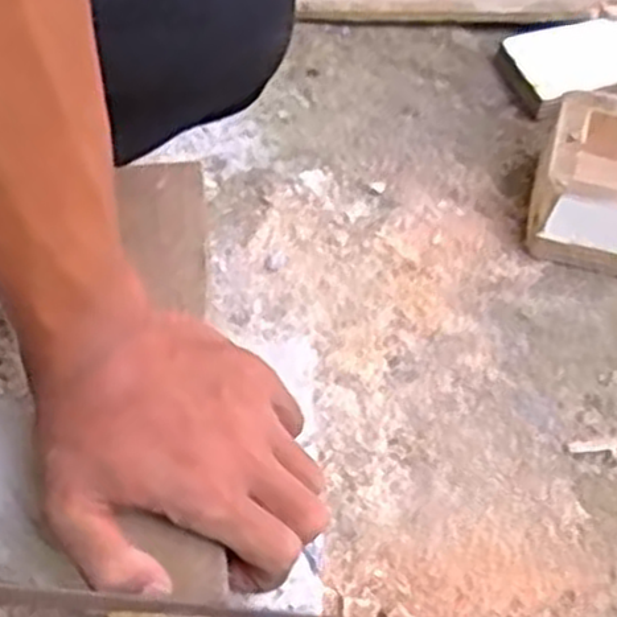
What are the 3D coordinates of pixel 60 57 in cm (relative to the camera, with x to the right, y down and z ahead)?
(-6.7, -6.7, 26.9)

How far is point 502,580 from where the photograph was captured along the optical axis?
0.495m

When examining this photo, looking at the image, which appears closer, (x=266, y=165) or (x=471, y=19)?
(x=266, y=165)

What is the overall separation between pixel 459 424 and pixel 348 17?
34.4 cm

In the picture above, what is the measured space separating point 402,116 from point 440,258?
0.126 metres

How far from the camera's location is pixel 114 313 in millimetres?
372

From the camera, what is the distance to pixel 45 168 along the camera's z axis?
29.3 cm

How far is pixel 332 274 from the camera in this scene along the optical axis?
0.604m

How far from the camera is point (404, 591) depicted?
1.603 feet

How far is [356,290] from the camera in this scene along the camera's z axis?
600 millimetres

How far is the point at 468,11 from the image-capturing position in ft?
2.395

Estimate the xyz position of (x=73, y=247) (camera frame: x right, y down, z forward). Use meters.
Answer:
(-0.078, -0.020, 0.324)

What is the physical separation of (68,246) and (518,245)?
37.0cm

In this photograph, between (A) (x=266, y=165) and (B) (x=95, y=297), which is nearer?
(B) (x=95, y=297)

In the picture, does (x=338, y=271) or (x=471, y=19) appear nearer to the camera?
(x=338, y=271)

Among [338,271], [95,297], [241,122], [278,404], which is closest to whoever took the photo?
[95,297]

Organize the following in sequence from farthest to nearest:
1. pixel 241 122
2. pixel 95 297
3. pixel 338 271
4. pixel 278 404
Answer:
pixel 241 122, pixel 338 271, pixel 278 404, pixel 95 297

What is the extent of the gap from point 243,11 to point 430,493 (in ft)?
0.920

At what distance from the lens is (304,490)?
393 mm

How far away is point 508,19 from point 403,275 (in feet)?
0.786

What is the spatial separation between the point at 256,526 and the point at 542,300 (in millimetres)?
290

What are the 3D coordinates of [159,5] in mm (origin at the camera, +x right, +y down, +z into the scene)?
(-49, -97, 325)

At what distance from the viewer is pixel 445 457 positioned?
53.1 cm
